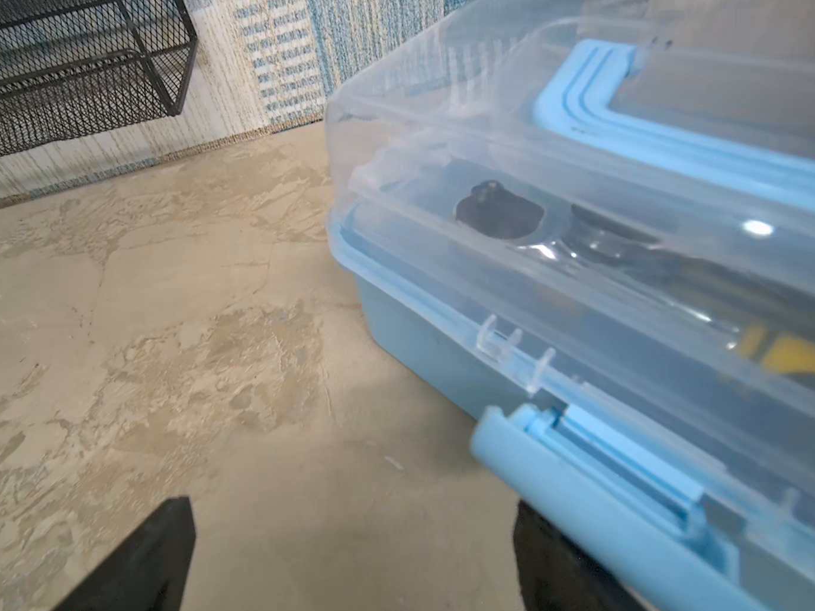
the lid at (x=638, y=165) L-R distance from jaws: right: 67 millimeters
jaw tips to the lid forward along the gripper's pointing direction: 30 millimeters
wrist image vertical delta from the tool axis to the lid: up: 72 millimeters
